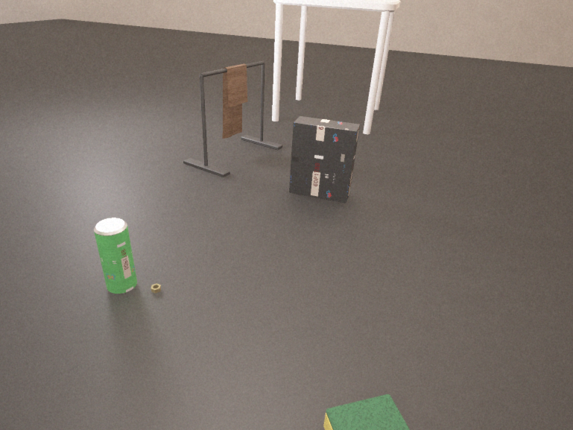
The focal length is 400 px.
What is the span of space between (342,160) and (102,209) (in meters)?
0.61

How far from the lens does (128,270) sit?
713 millimetres

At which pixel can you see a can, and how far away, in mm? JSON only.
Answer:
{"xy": [115, 255], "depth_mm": 684}

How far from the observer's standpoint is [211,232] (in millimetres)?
924

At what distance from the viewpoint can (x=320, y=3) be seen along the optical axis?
1.41 m

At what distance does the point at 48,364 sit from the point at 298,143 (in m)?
0.71

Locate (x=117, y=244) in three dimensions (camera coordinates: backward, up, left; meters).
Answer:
(-0.676, -0.050, 0.284)

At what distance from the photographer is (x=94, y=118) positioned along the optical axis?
157.7cm

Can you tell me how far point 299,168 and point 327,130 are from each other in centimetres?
12.9

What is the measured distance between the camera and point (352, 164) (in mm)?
1049

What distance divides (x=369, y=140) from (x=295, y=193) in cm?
55.6

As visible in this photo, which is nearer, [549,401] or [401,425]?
[401,425]

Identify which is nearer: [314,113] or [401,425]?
[401,425]

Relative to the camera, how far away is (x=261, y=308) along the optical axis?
717 mm

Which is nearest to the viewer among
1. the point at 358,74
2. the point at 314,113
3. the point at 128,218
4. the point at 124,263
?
the point at 124,263

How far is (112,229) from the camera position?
671mm

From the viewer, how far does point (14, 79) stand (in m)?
2.05

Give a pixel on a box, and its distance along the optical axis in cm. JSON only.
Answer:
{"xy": [323, 158], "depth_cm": 103.8}

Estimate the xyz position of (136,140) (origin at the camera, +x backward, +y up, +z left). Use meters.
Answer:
(-1.400, 0.259, 0.520)
